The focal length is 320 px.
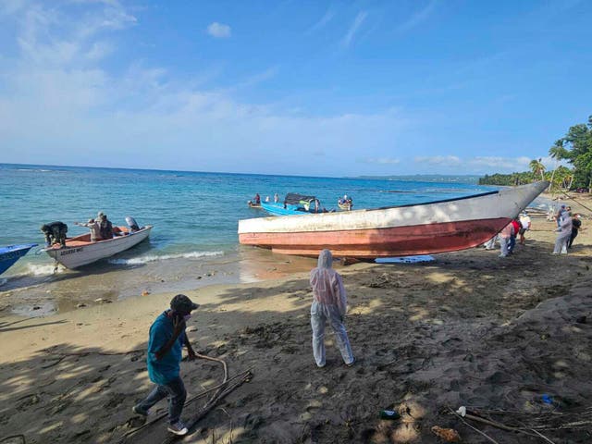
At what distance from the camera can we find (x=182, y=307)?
3.22 metres

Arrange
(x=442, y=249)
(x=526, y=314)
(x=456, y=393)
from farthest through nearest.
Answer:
(x=442, y=249)
(x=526, y=314)
(x=456, y=393)

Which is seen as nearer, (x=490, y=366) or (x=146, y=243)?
(x=490, y=366)

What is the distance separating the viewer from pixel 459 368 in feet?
13.3

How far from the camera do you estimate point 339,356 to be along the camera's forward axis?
4711 mm

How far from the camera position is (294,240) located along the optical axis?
12688 mm

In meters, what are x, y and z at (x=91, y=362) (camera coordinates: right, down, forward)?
(-3.36, 2.30, 5.28)

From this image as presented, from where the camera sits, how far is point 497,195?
30.3 ft

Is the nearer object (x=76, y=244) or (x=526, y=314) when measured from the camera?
(x=526, y=314)

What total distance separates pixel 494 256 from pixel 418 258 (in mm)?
2711

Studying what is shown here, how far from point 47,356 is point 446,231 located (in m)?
10.0

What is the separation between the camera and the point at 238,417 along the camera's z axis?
3.53 m

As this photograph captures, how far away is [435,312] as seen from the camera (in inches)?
253

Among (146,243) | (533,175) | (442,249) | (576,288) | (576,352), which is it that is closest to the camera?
(576,352)

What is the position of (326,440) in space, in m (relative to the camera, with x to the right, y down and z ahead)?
(0.29, 2.10, 3.09)

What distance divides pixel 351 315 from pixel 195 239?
13417 mm

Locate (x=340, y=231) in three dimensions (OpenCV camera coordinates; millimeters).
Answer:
(1559, 337, 11203)

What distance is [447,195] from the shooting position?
67.6 metres

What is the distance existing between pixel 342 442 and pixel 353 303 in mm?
4122

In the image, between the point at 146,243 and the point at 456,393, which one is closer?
the point at 456,393

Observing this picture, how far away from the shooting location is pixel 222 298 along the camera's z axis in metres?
8.38

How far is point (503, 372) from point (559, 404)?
0.69 meters

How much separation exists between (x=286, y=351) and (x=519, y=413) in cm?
302
